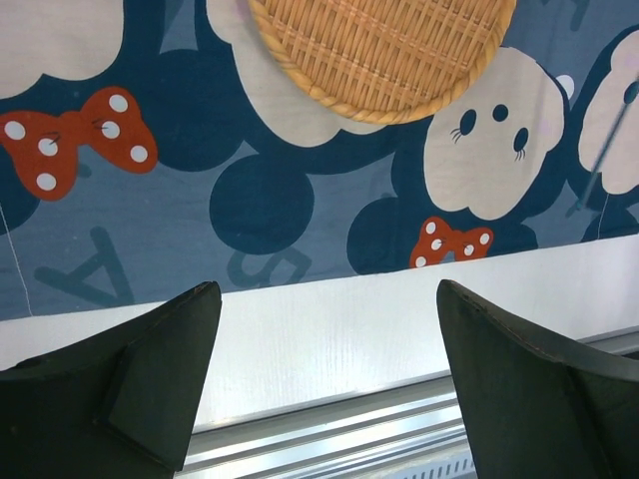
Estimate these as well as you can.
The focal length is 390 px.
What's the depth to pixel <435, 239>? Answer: 325 mm
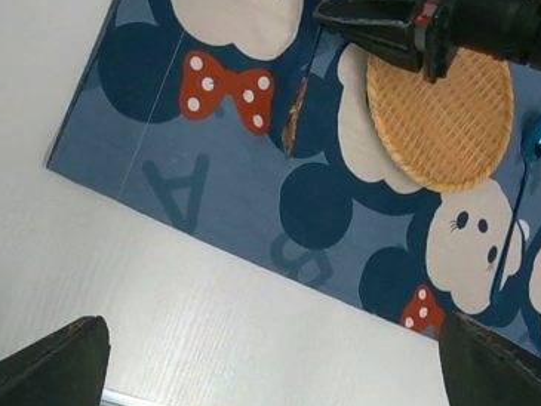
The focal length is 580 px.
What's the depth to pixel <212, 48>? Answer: 437 mm
